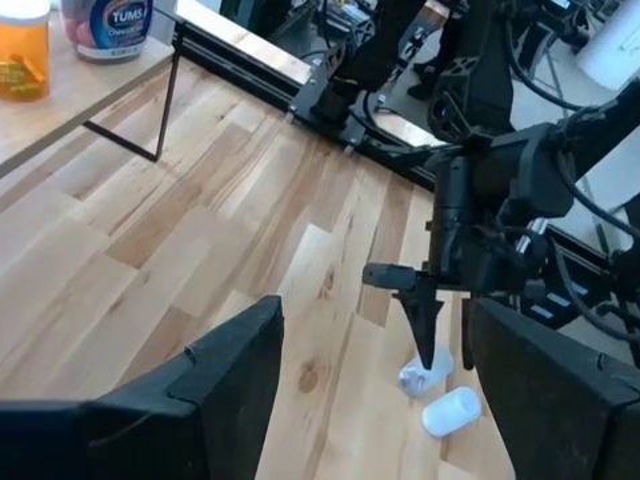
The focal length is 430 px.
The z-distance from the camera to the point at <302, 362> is 44.1 centimetres.
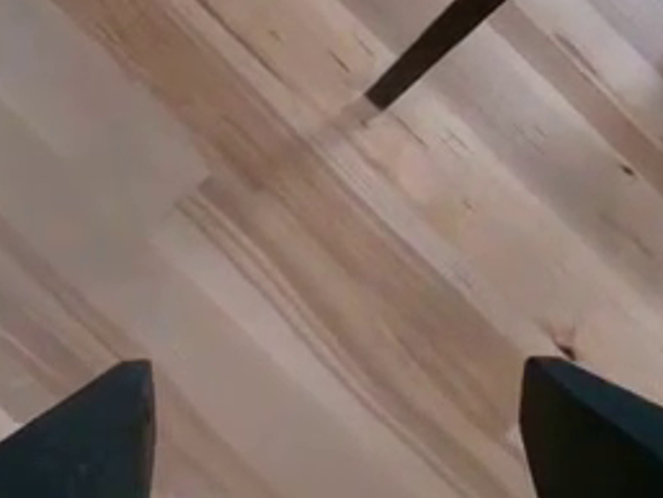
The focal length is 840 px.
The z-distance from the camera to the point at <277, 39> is 36.4 centimetres.
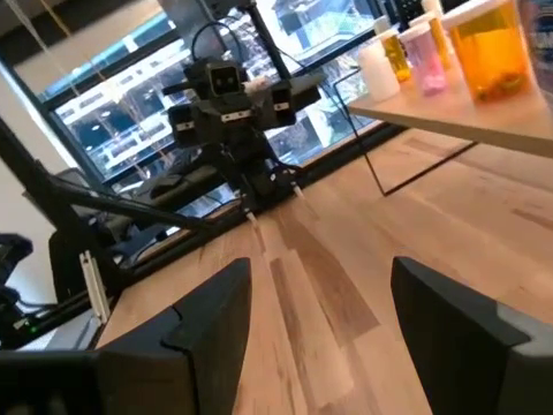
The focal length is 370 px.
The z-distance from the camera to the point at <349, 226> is 52.3 centimetres.
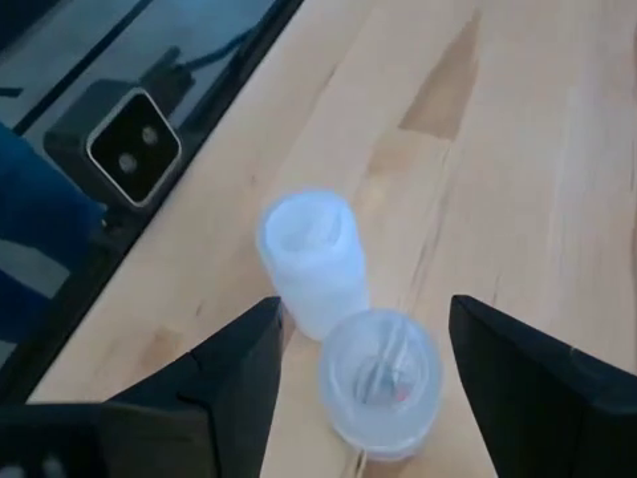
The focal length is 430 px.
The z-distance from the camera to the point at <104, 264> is 21.0 centimetres.
